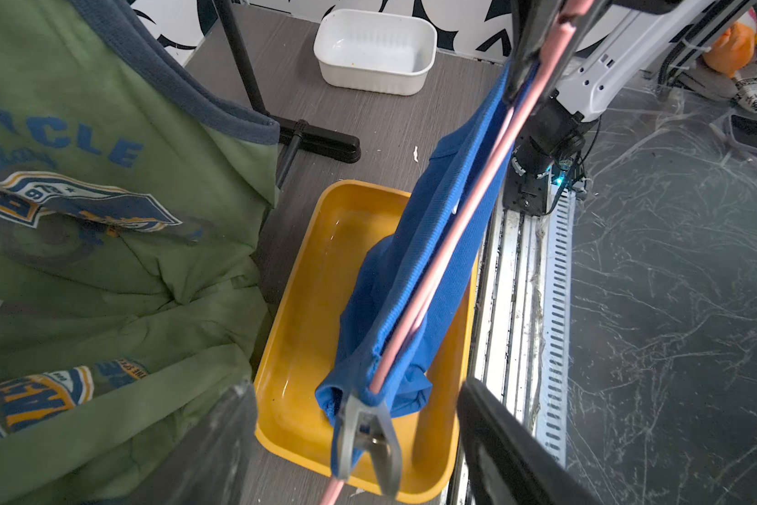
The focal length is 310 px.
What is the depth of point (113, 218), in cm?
31.3
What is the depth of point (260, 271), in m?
0.50
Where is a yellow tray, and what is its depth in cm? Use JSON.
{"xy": [359, 208], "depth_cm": 52.6}
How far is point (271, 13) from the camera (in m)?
0.77
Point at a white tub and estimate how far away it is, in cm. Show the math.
Location: (375, 50)
Edges: (369, 90), (379, 13)
Span in pixels = √((379 − 369)² + (90 − 13)²) = 78 px
Actual span ≈ 17.6 cm
Depth = focal length × actual span ÷ span in pixels = 310 × 17.6 ÷ 78 = 69.9 cm
